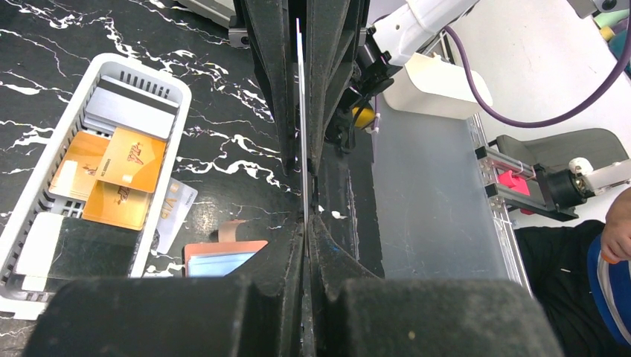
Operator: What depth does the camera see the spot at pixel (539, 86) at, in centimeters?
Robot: That's 221.5 centimeters.
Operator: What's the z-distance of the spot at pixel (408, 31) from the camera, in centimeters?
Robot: Somewhere near 44.5 centimeters.
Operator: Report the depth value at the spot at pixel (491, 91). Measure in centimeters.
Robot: That's 246.4 centimeters.
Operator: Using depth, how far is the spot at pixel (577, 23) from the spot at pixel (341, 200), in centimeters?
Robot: Straight line: 260.0 centimeters.
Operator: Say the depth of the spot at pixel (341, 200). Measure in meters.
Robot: Somewhere near 0.523 meters.
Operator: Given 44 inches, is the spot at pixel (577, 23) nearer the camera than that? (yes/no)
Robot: No.
